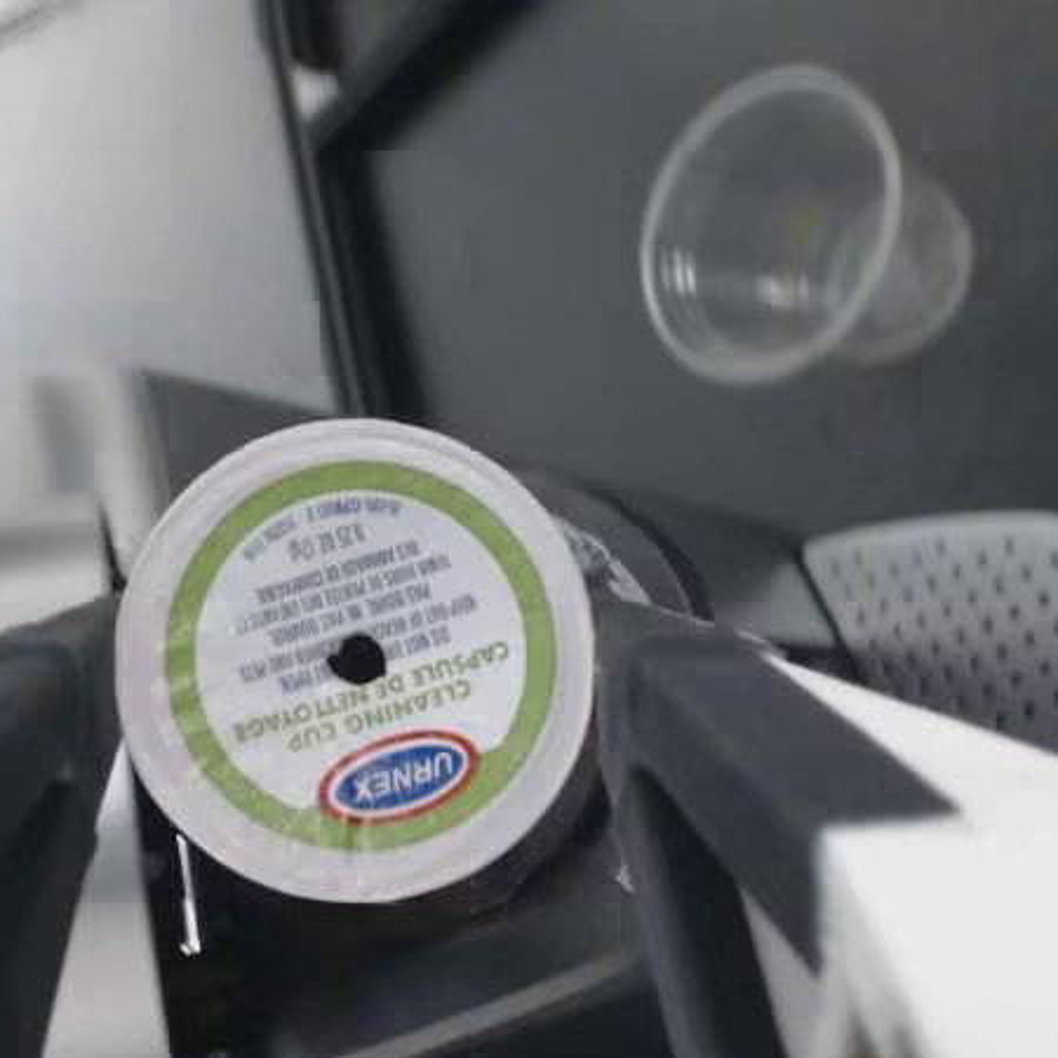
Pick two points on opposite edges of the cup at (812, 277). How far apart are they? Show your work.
Actual size ≈ 10.0 cm
Edge pixels: (690, 126), (881, 361)
Size in the image = √((881 − 690)² + (361 − 126)²) = 303 px
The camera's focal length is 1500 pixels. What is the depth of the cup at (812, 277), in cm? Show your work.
Depth = focal length × actual size ÷ size in the image = 1500 × 10.0 ÷ 303 = 49.5 cm
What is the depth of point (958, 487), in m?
0.468
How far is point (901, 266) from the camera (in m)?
0.489
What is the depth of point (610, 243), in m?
0.592
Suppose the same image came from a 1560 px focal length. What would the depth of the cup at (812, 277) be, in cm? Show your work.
Depth = focal length × actual size ÷ size in the image = 1560 × 10.0 ÷ 303 = 51.5 cm
